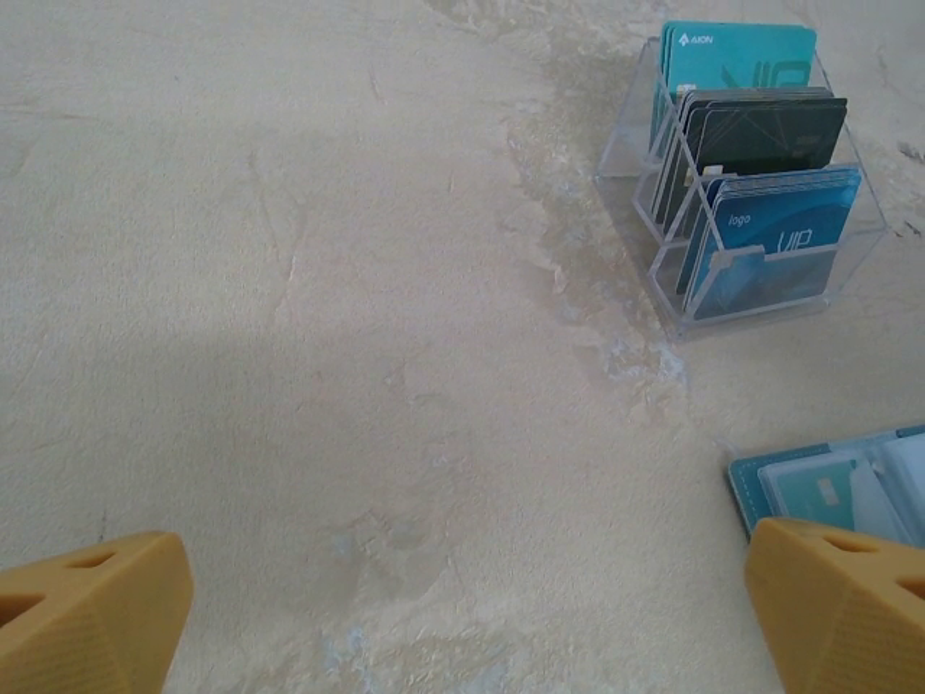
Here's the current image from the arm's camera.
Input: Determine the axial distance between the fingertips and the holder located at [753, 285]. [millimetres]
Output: 167mm
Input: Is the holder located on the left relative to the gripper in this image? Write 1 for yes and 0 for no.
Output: 0
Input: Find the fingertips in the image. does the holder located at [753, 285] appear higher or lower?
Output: higher
